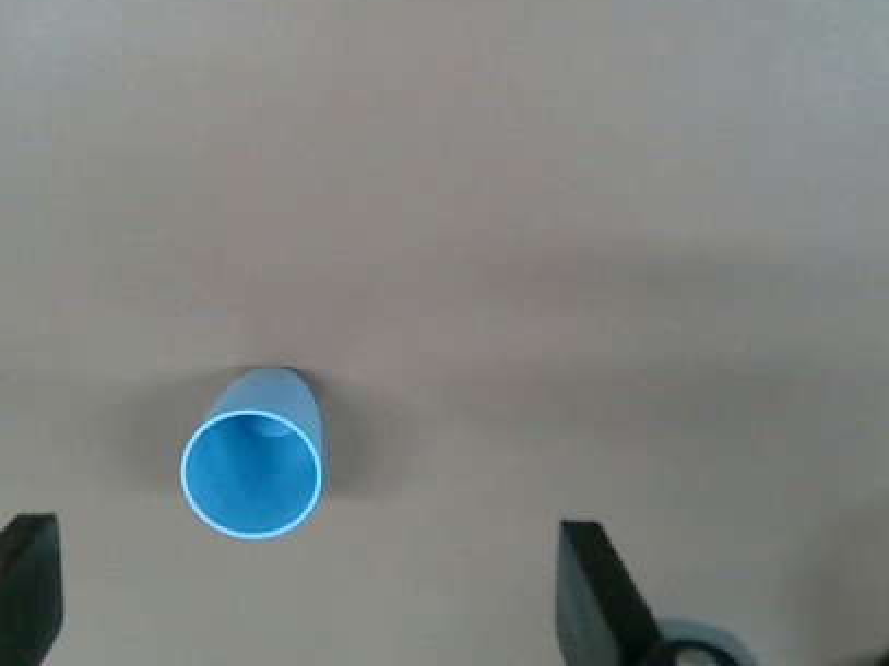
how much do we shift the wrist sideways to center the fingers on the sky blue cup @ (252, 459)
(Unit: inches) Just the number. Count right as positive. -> -2.5
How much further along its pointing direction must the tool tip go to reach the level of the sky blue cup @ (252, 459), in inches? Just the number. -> 14.5
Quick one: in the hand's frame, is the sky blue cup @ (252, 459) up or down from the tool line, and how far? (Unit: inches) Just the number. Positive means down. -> 5.1
